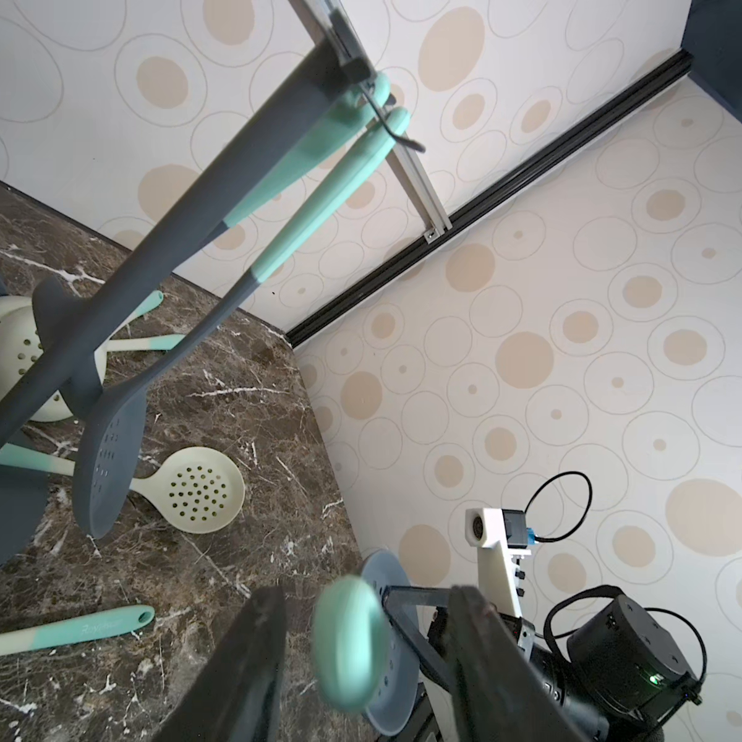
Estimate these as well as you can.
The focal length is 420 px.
lateral offset of the teal handle near x=371, y=148 from the gripper fingers, in centimetres? Answer in JSON. Count right as positive.
Answer:
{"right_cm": 0.3}
